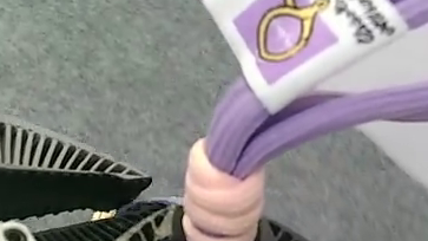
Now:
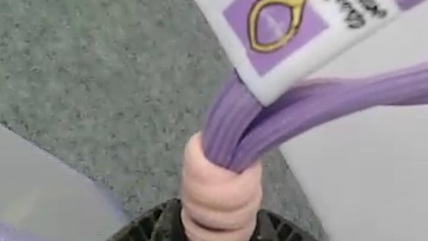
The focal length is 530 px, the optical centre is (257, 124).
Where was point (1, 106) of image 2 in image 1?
[75, 123]
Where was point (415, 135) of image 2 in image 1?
[421, 33]
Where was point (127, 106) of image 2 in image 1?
[173, 95]
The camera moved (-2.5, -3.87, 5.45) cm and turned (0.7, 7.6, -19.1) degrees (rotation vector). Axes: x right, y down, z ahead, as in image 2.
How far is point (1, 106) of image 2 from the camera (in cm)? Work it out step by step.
Same point in image 1: (75, 123)
Lens distortion: small
Corrected for the turn = (75, 123) rotated by (-0.7, -7.6, 19.1) degrees = (4, 55)
Disparity in y = 55 - 106 = -51 px
Pixels from centre = 55 - 124 = -69 px
Depth = (focal length * move down - pixels from centre * move ahead) / disparity = (530 * (-3.87) - (-69) * 5.45) / (-51) = (-2051.1 - (-376.05)) / (-51) = -1675.05 / (-51) = 32.8 cm
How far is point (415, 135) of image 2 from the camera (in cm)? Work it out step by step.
Same point in image 1: (421, 33)
Lens distortion: small
Corrected for the turn = (421, 33) rotated by (-0.7, -7.6, 19.1) degrees = (366, 88)
Disparity in x = 366 - 415 = -49 px
Pixels from centre = 366 - 257 = 109 px
Depth = (focal length * move right - pixels from centre * move ahead) / disparity = (530 * (-2.5) - 109 * 5.45) / (-49) = (-1325 - 594.05) / (-49) = -1919.05 / (-49) = 39.2 cm
